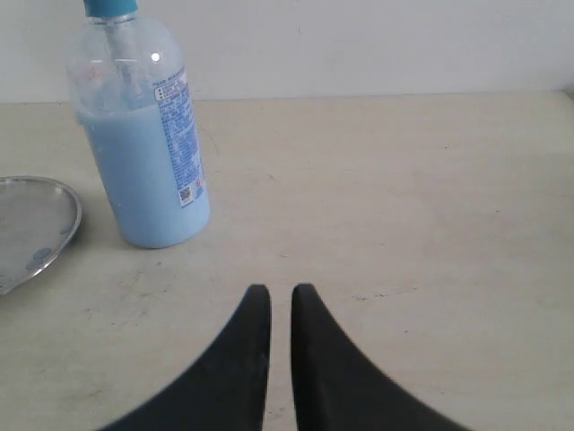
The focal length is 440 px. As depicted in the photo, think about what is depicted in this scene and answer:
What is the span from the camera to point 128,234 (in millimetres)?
391

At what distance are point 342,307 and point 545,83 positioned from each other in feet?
1.580

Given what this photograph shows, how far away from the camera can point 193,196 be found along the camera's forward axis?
38.8 cm

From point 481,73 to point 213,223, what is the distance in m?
0.428

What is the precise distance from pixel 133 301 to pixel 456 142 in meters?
0.390

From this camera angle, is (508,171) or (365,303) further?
(508,171)

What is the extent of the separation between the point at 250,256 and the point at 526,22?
46.6cm

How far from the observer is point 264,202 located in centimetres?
44.3

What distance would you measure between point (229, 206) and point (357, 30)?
305 mm

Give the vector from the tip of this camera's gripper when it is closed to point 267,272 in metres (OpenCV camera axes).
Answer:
(-0.014, 0.030, 0.244)

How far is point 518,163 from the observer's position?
47.6 centimetres

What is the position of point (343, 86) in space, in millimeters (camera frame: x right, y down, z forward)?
(82, -157, 627)

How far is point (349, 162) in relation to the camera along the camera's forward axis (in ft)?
1.630

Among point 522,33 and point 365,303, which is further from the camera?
point 522,33

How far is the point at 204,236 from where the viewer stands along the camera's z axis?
15.94 inches

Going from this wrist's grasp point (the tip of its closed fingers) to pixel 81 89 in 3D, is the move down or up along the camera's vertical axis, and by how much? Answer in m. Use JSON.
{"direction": "up", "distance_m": 0.109}

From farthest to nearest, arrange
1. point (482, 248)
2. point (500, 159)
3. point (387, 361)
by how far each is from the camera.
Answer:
point (500, 159) → point (482, 248) → point (387, 361)

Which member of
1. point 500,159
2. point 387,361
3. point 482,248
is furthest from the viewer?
point 500,159

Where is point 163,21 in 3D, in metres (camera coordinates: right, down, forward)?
(-0.160, -0.232, 0.586)

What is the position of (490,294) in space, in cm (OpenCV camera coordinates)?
(15.3, 7.3, 33.4)

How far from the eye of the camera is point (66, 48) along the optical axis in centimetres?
63.0

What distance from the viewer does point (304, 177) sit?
1.564 ft

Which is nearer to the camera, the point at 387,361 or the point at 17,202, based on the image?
the point at 387,361

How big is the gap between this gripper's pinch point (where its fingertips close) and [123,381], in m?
0.220

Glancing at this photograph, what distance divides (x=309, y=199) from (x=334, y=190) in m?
0.028

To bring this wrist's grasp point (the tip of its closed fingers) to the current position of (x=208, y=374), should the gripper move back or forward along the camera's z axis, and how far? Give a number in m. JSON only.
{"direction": "back", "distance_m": 0.046}

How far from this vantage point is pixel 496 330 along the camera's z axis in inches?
12.14
